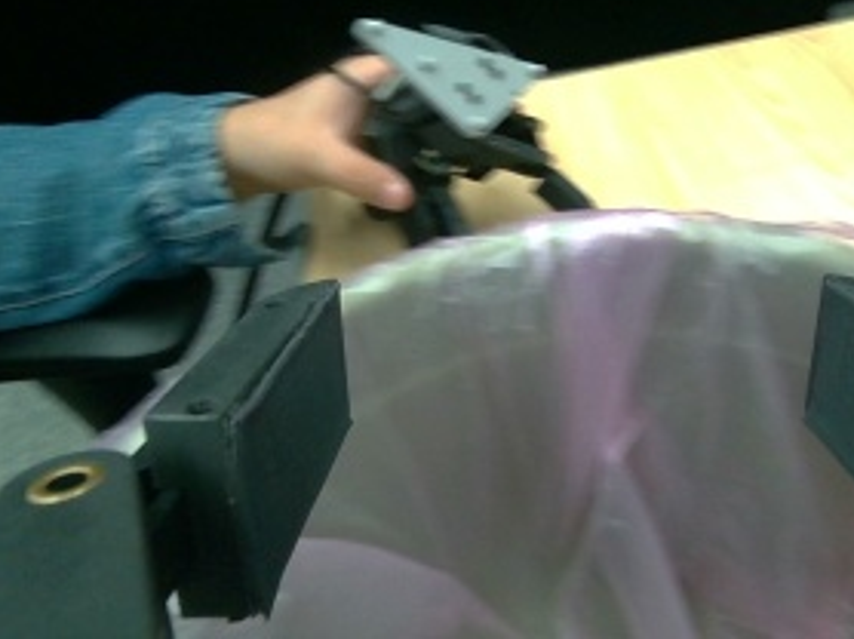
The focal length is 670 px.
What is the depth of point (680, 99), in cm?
50.5
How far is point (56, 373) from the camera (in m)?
0.385
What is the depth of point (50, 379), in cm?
38.9
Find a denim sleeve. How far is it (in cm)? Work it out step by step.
Position in the image: (32, 216)
Endpoints: (36, 126), (72, 313)
Span in the image = sqrt((72 - 36)^2 + (313 - 126)^2) = 190 px
Real span ≈ 10.7 cm
Depth = focal length * real span / span in the image = 670 * 10.7 / 190 = 37.7 cm
